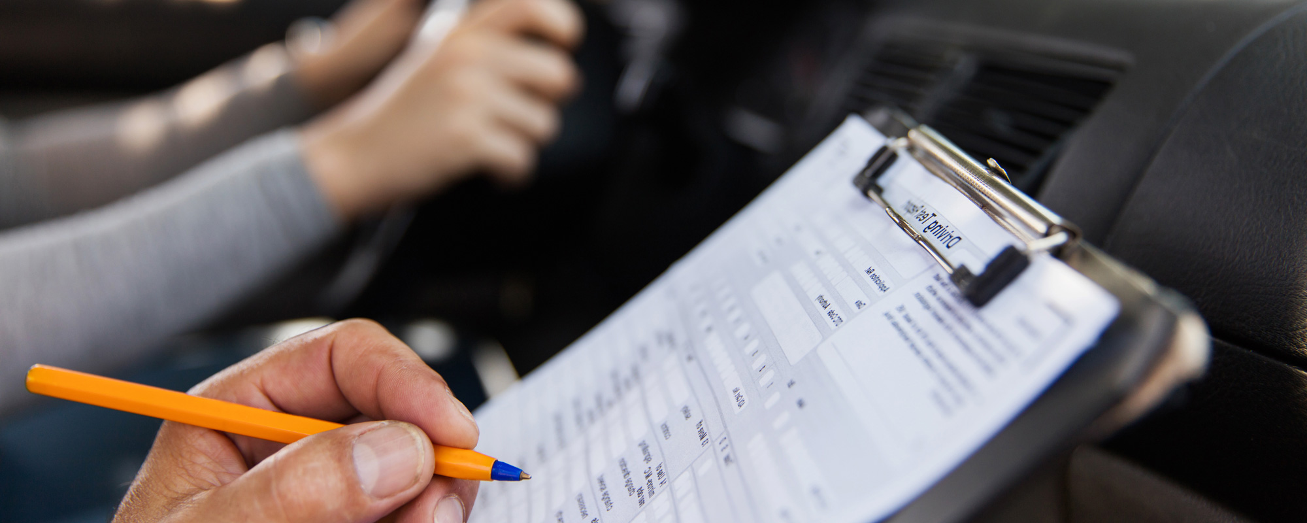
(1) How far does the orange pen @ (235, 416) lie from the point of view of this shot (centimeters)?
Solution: It's roughly 20.0 centimeters from the lens.
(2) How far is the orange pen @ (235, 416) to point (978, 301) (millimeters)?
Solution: 186 millimeters or so.
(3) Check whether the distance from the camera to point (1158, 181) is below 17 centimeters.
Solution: No
